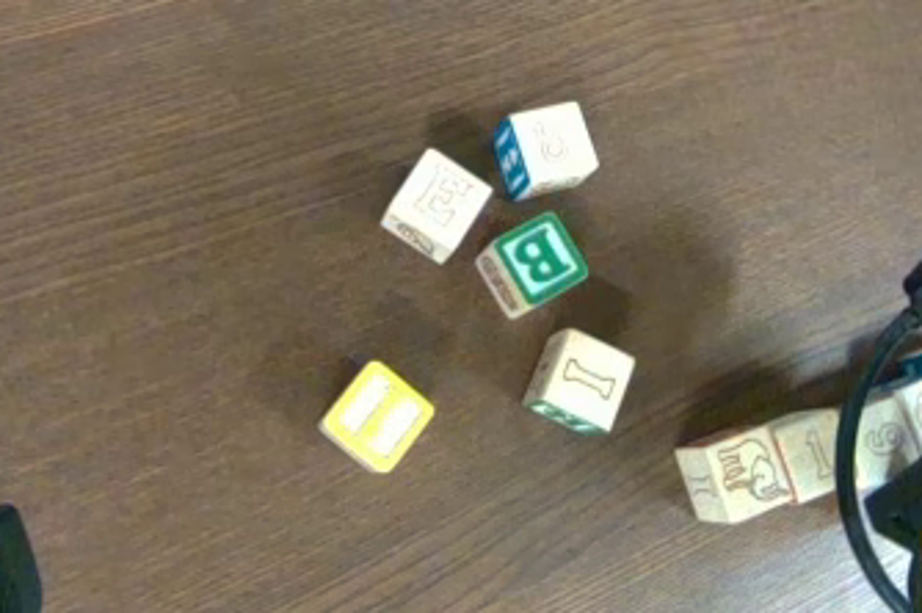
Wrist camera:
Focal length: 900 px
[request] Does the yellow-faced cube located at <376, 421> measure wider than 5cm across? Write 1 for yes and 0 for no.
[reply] 0
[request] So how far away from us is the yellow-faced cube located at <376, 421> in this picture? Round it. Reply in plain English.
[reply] The yellow-faced cube located at <376, 421> appears at a camera distance of 32cm.
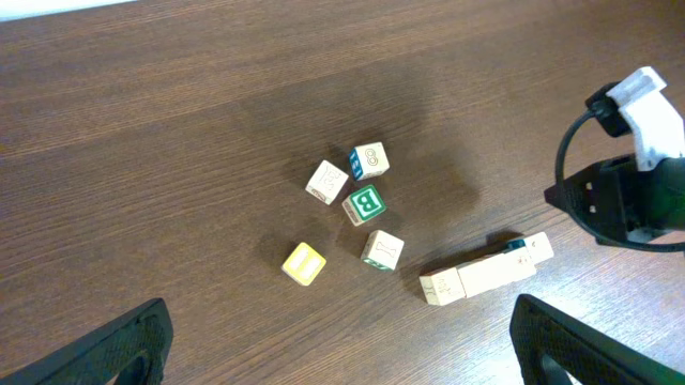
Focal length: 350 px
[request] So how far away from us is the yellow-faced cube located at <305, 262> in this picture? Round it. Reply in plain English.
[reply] The yellow-faced cube located at <305, 262> appears at a camera distance of 32cm.
